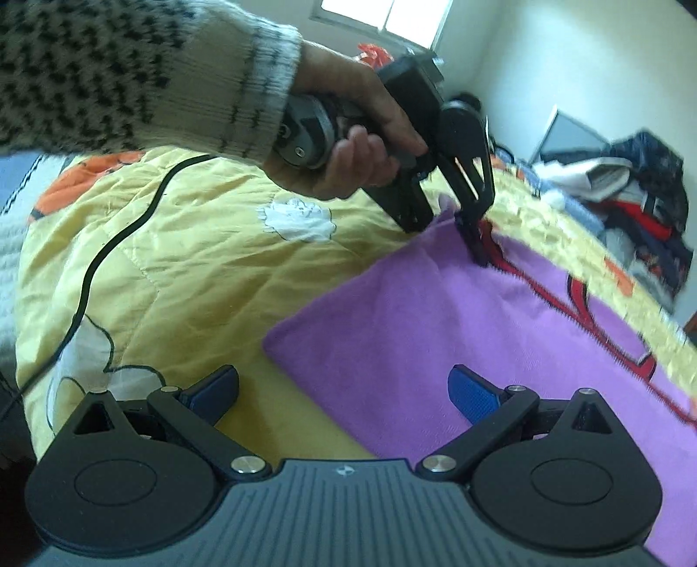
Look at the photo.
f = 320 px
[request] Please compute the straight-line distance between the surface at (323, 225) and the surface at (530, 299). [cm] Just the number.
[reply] 19.6
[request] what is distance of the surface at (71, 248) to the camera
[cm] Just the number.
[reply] 17.1
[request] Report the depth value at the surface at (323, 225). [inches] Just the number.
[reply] 10.4
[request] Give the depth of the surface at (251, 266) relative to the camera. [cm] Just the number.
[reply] 20.4
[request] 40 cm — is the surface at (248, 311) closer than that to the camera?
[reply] yes
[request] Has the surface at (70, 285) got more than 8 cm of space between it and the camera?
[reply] yes
